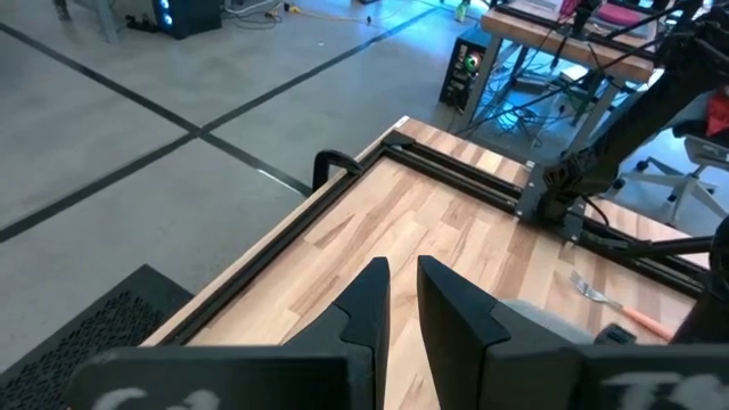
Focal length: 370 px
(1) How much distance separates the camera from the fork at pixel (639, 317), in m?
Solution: 0.601 metres
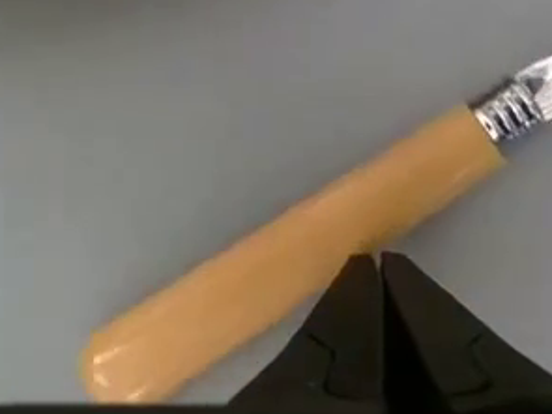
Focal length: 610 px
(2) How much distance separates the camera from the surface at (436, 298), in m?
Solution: 0.085 metres
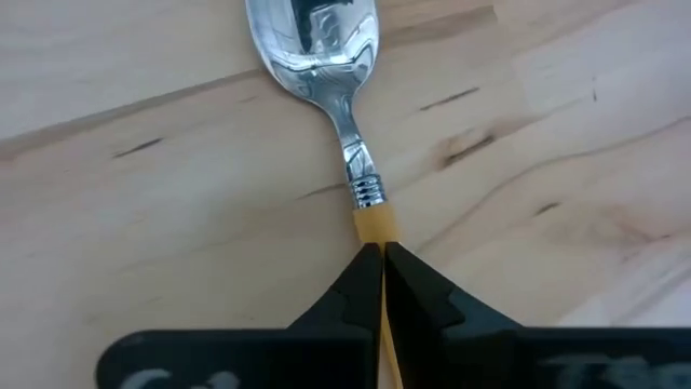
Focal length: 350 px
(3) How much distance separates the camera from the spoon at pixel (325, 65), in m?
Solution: 0.115 metres
